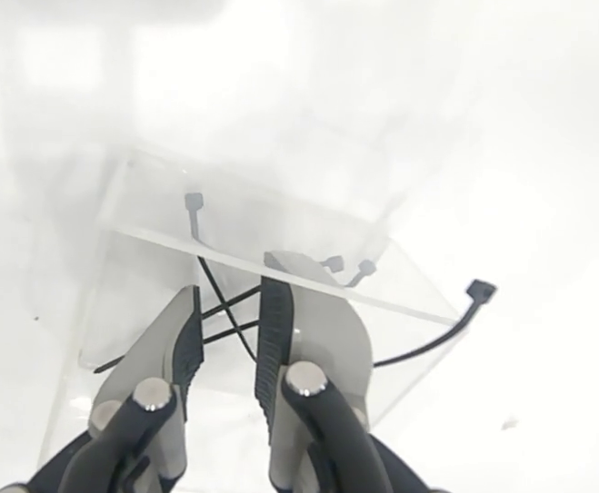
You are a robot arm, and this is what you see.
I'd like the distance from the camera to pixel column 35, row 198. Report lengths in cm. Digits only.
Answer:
10.7
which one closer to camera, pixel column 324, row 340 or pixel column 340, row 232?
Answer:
pixel column 324, row 340
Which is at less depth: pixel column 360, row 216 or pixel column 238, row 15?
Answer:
pixel column 238, row 15
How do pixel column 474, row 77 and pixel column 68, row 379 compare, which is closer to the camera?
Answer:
pixel column 474, row 77
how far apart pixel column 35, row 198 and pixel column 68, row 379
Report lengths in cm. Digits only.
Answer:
7.9
